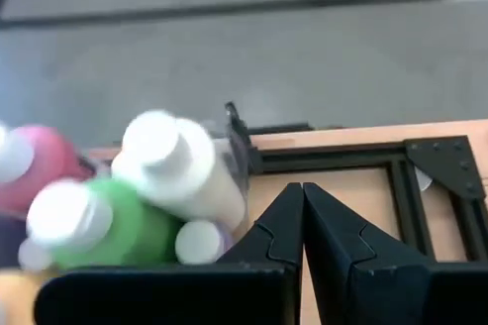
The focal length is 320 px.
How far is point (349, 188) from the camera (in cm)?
30.8
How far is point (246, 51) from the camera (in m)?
1.43
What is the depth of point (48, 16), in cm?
155.8
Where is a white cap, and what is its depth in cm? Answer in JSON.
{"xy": [68, 219], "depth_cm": 13.8}
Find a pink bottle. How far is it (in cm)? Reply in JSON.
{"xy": [20, 158], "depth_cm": 16.1}
